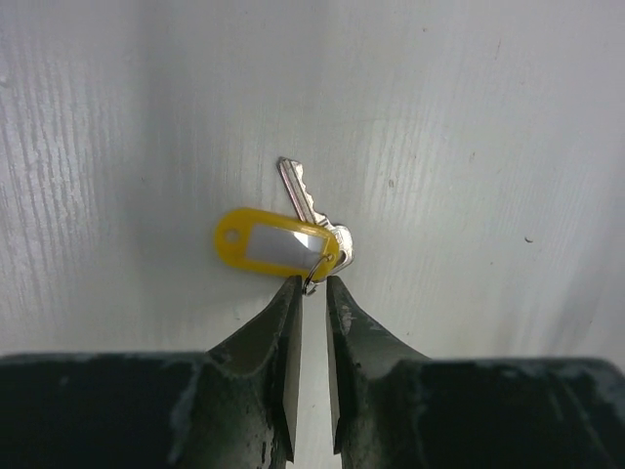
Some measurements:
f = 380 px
wondering how long the yellow-tagged key at (264, 241) is
(Unit: m) A rough figure will do.
The length of the yellow-tagged key at (264, 241) is about 0.05 m.
will need to grip the yellow-tagged key at (264, 241), how wide is it
(Unit: m) A rough figure will do.
Width-wise, the yellow-tagged key at (264, 241) comes in at 0.02 m.
The yellow segment at (235, 230) — depth in m? A rough figure will do.
From the lens, the yellow segment at (235, 230) is about 0.13 m away.
